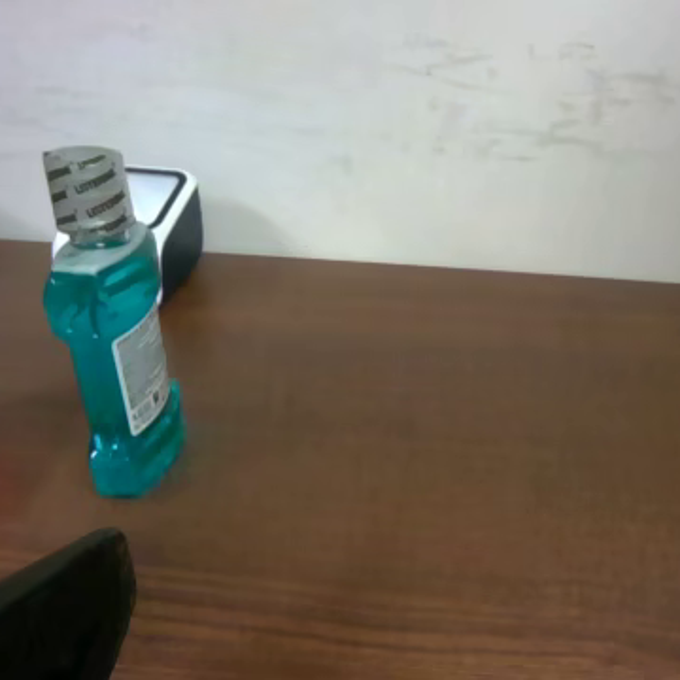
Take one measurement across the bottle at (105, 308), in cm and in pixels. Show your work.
Physical size ≈ 17.8 cm
Edge pixels: (79, 147), (136, 496)
Size in the image = √((136 - 79)² + (496 - 147)²) = 354 px
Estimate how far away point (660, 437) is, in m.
0.407
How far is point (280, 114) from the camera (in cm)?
56.7
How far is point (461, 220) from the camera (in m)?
0.614
